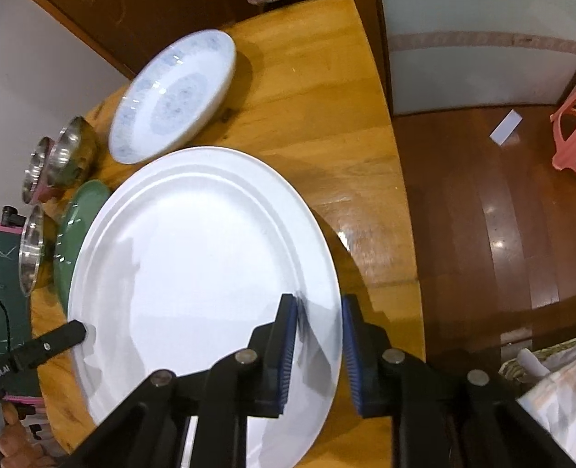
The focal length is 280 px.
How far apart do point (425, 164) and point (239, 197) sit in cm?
84.7

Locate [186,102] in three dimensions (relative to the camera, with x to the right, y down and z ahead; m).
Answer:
(-0.114, -0.140, 0.267)

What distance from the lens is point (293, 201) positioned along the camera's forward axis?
131 millimetres

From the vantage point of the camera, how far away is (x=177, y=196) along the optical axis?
174 mm

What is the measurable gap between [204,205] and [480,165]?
2.998 feet

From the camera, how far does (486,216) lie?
2.332 ft

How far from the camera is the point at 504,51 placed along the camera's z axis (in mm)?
495

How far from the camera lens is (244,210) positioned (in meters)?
0.152

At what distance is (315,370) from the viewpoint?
0.378 ft

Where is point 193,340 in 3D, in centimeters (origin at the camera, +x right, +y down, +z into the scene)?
(-6.2, 6.8, 16.4)

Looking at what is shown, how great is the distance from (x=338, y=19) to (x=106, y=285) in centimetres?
33.5

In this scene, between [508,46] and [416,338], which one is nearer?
[416,338]

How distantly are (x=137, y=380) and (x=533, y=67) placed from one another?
3.753 feet

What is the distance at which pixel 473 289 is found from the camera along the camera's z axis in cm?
69.0

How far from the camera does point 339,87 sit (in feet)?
0.682

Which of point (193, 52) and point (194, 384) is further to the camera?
point (193, 52)

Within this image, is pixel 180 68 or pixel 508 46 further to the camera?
pixel 508 46

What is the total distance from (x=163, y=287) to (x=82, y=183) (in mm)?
275

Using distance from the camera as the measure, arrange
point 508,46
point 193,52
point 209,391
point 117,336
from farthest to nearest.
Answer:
point 508,46 → point 193,52 → point 117,336 → point 209,391

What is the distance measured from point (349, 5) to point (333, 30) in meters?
0.054

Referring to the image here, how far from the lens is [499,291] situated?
654 mm

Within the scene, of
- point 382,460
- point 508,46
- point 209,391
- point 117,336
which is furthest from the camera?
point 508,46

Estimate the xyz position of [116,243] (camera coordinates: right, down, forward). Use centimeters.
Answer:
(-13.7, 0.8, 19.4)
